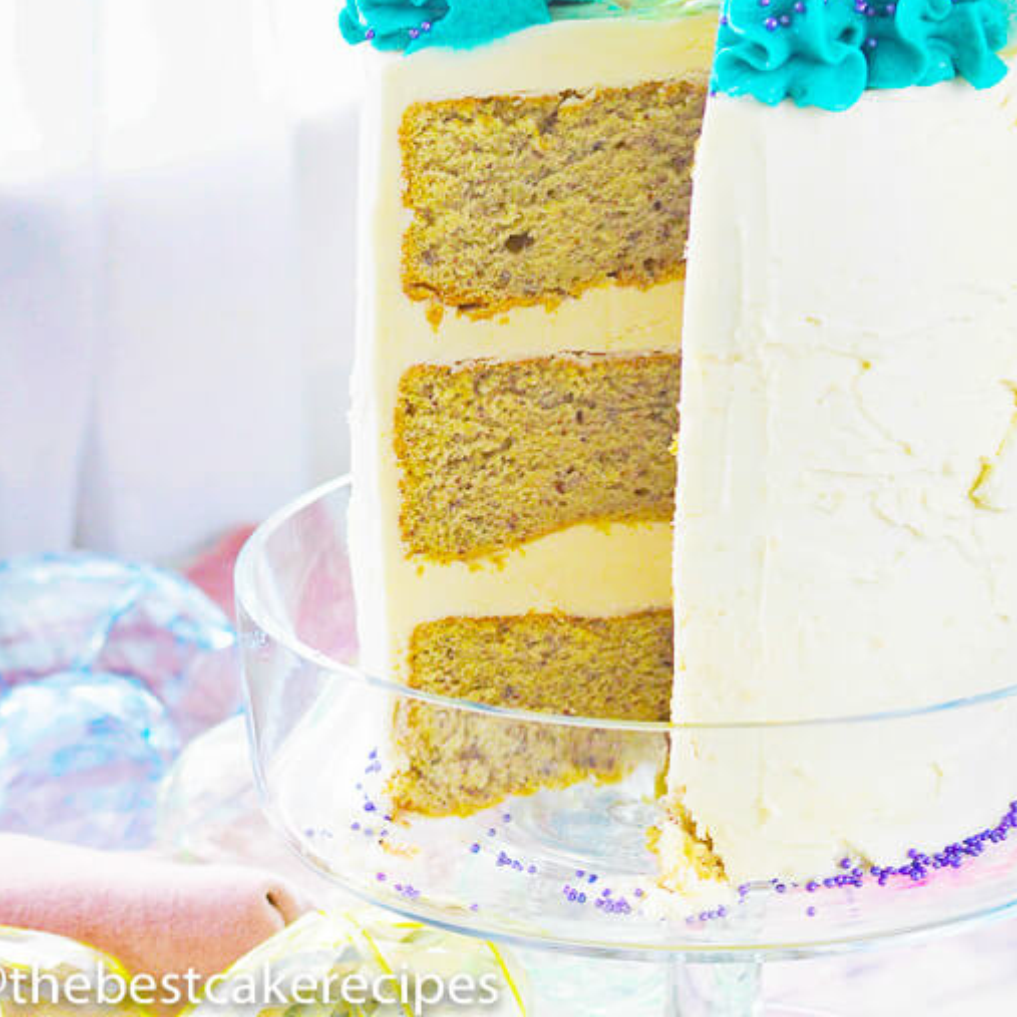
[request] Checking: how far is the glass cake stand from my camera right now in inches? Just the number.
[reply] 24.9
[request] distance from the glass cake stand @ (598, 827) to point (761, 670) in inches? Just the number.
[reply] 2.1
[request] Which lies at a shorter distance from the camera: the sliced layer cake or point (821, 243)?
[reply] point (821, 243)
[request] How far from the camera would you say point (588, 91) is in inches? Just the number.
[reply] 26.0
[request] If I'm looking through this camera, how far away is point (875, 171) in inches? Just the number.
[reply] 23.1
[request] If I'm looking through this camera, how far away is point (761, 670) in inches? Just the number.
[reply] 24.1
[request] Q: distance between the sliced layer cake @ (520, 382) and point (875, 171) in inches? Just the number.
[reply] 5.2
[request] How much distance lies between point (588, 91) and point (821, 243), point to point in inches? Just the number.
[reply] 3.7
